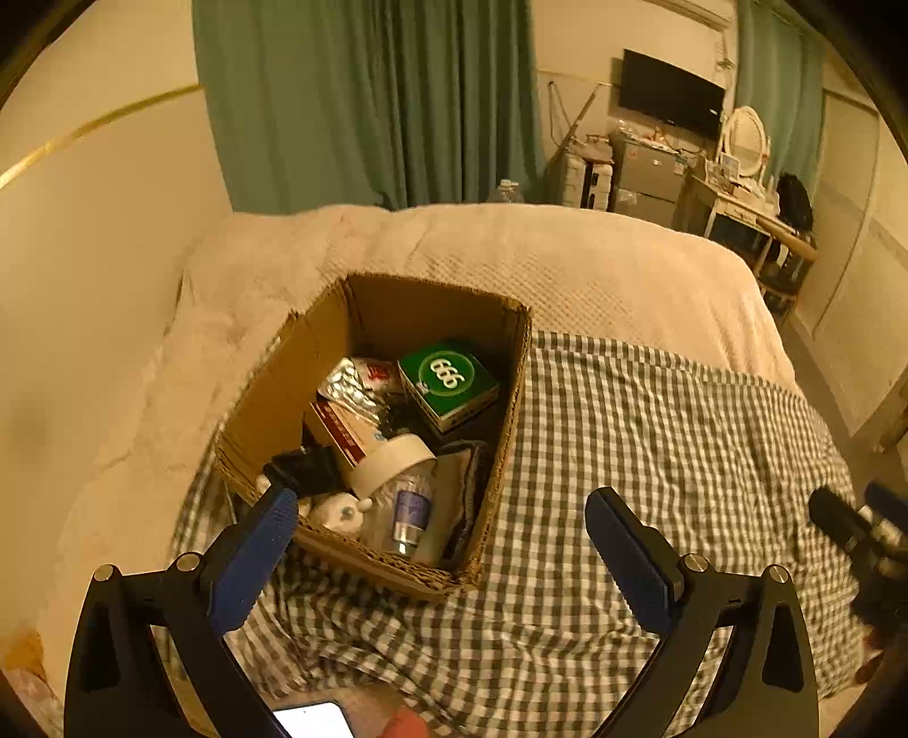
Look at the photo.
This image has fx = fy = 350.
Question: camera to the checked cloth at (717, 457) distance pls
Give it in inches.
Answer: I'd say 14 inches.

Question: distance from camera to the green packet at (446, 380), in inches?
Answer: That's 14 inches.

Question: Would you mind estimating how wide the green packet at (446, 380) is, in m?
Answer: I'd estimate 0.08 metres.

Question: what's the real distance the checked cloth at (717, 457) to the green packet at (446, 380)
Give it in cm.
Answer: Approximately 38 centimetres.

